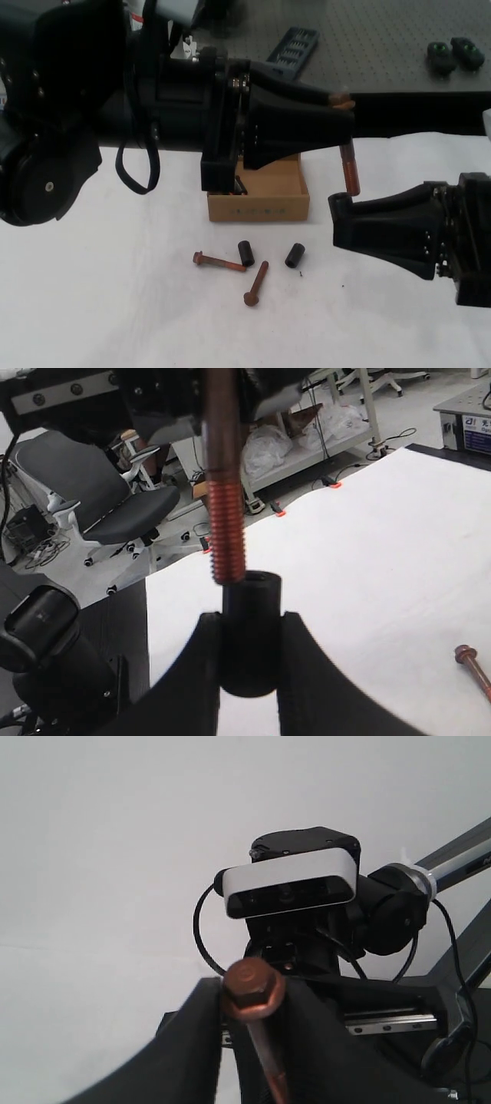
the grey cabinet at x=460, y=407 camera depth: 72.3 cm
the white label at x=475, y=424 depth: 69.4 cm
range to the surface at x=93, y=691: 46.6 cm
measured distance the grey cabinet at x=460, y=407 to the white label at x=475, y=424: 5.1 cm
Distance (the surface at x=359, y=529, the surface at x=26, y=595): 47.5 cm
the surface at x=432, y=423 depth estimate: 258.2 cm
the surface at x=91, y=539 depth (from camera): 205.4 cm
